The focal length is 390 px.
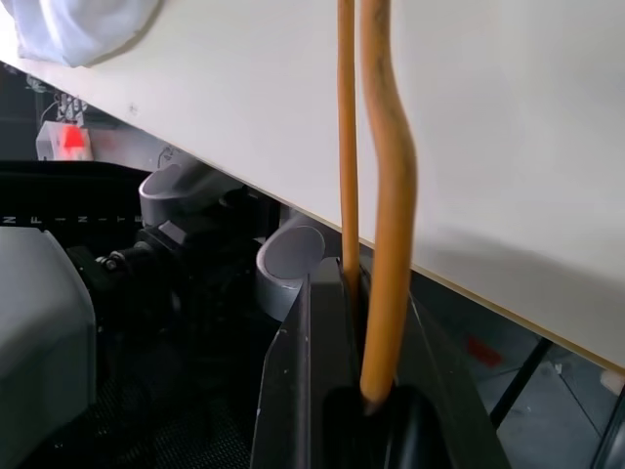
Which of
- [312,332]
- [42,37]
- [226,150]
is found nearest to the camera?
[312,332]

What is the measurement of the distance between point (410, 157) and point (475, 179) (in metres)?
0.058

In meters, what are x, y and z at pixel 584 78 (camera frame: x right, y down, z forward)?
(0.060, -0.034, 0.083)

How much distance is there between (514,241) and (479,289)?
0.017 m

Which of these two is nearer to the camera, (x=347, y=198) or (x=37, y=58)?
(x=347, y=198)

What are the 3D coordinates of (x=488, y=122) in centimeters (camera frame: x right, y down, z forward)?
(4.6, -2.8, 9.8)

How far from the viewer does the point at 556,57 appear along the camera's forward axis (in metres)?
0.086

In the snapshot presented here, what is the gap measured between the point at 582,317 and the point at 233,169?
0.141 meters

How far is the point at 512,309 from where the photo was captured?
0.336 ft

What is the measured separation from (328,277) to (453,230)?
0.158 feet

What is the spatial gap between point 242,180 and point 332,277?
10.7 cm

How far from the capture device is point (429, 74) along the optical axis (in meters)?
0.105

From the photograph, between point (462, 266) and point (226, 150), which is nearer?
point (462, 266)

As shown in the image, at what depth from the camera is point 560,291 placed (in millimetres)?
94

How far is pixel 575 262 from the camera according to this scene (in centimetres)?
9.1

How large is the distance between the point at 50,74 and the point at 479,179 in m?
0.380

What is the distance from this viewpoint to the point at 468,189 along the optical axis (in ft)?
0.342

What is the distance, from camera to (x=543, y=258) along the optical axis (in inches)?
3.74

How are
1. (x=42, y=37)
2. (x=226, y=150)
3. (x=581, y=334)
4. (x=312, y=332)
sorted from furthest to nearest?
(x=42, y=37) → (x=226, y=150) → (x=581, y=334) → (x=312, y=332)

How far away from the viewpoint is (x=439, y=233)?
0.366 ft

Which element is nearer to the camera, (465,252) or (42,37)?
(465,252)

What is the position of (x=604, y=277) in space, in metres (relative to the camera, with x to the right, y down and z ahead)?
(0.067, 0.010, 0.087)

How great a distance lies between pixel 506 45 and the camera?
9.2cm
